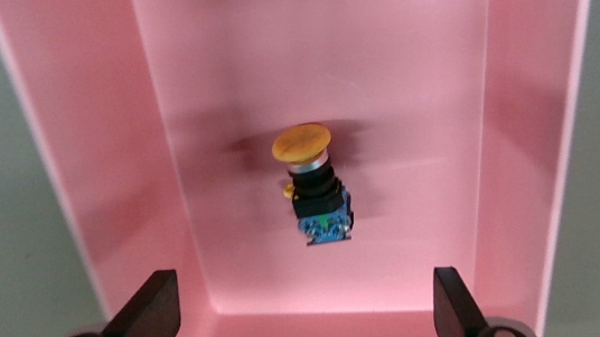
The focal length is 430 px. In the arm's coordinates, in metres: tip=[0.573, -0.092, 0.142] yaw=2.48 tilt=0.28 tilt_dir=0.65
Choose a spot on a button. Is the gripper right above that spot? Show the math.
Button: at (310, 184)
Spot straight below the gripper: (331, 130)
Gap right in the image ~ -0.013 m
Gap up in the image ~ -0.030 m
Image right, in the arm's axes = (cos(yaw), sin(yaw)) = (cos(2.48), sin(2.48)) = (-0.789, 0.614)
Image up, in the arm's axes = (-sin(yaw), cos(yaw)) = (-0.614, -0.789)
Move = gap right * image right + gap up * image up = -0.013 * (-0.789, 0.614) + (-0.030) * (-0.614, -0.789) = (0.029, 0.016) m
Goal = tip + move = (0.573, -0.092) + (0.029, 0.016) = (0.602, -0.076) m
Length of the move = sqrt(0.029**2 + 0.016**2) = 0.033 m
Lined up (within 0.02 m)? 0.033 >= 0.02, so no
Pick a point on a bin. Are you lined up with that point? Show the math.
Bin: at (74, 127)
Spot straight below the gripper: (331, 130)
Gap right in the image ~ -0.133 m
Gap up in the image ~ 0.029 m
Image right, in the arm's axes = (cos(yaw), sin(yaw)) = (cos(2.48), sin(2.48)) = (-0.789, 0.614)
Image up, in the arm's axes = (-sin(yaw), cos(yaw)) = (-0.614, -0.789)
Move = gap right * image right + gap up * image up = -0.133 * (-0.789, 0.614) + 0.029 * (-0.614, -0.789) = (0.087, -0.105) m
Goal = tip + move = (0.573, -0.092) + (0.087, -0.105) = (0.660, -0.197) m
Length of the move = sqrt(0.087**2 + (-0.105)**2) = 0.136 m
Lined up (within 0.02 m)? 0.136 >= 0.02, so no
